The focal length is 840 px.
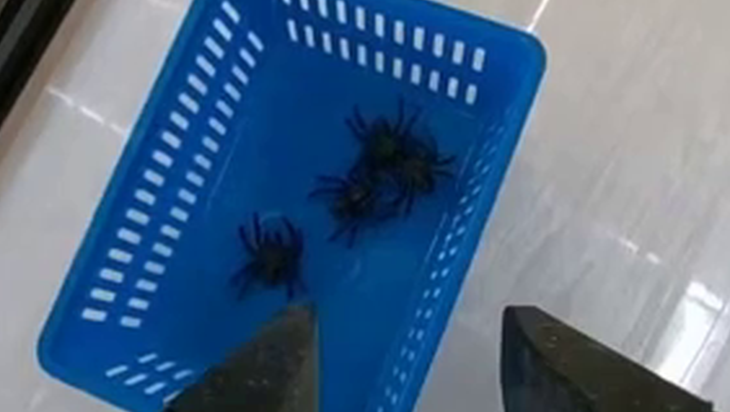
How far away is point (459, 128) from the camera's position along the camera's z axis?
12.15 inches

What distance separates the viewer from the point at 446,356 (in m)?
0.30

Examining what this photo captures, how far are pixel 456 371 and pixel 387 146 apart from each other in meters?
0.09

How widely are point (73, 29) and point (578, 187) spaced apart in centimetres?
21.0

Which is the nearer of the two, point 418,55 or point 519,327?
point 519,327

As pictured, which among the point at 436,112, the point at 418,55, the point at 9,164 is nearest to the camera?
the point at 418,55

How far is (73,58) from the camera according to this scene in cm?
33.6

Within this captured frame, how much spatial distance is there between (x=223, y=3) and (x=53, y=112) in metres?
0.10

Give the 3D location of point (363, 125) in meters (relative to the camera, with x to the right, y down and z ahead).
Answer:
(-0.001, -0.030, 0.313)

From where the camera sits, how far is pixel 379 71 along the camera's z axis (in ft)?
1.02

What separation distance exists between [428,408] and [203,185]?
0.376ft

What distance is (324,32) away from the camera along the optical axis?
30.2cm

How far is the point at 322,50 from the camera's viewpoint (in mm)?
314

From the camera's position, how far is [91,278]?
0.26 m

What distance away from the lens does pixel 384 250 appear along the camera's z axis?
0.30 metres

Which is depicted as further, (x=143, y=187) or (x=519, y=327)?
(x=143, y=187)

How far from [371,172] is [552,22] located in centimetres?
9.0

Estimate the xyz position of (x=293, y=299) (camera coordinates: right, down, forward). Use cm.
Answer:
(-2.6, 3.4, 30.6)

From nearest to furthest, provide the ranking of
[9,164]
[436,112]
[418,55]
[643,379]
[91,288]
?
[643,379] → [91,288] → [418,55] → [436,112] → [9,164]

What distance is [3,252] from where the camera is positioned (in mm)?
324

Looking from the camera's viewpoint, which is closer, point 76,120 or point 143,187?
point 143,187

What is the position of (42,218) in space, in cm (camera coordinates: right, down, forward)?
(-12.7, 0.5, 32.5)

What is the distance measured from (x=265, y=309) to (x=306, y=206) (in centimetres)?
4.1
